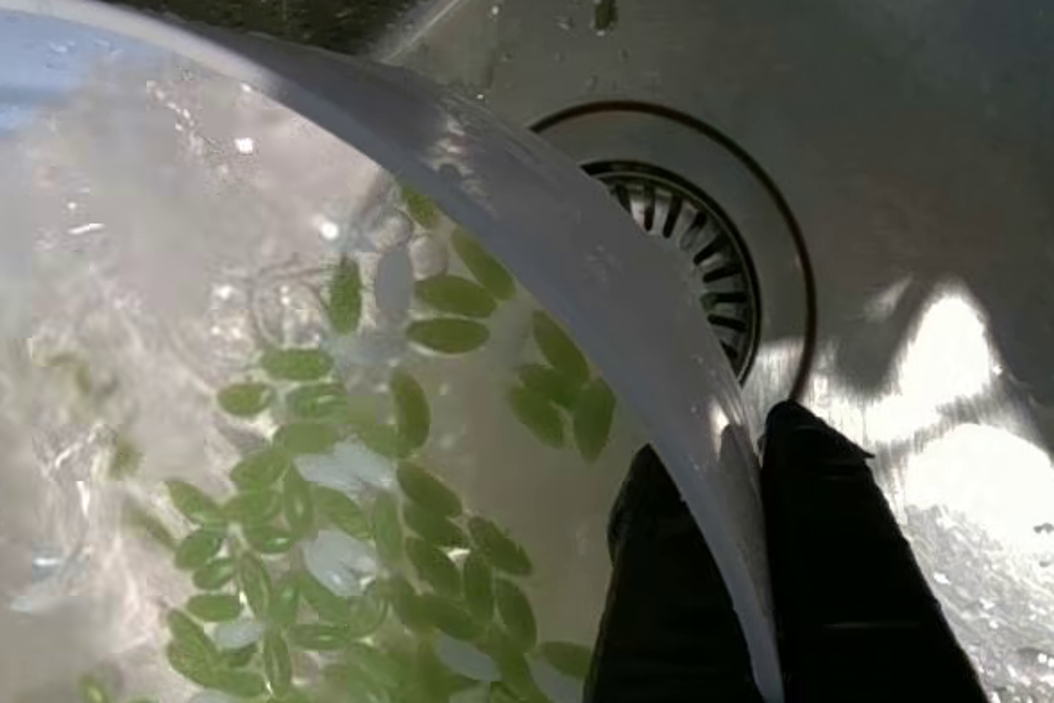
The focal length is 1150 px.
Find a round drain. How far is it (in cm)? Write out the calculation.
Pixel: (682, 179)
Edge pixels: (612, 102), (810, 359)
Span in the image = sqrt((810 - 612)^2 + (359 - 102)^2) = 324 px
Physical span: about 8.5 cm
Distance from the camera = focal length * physical span / span in the image = 1150 * 8.5 / 324 = 30.2 cm
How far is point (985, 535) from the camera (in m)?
0.306
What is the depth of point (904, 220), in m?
0.285
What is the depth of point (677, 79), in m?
0.292
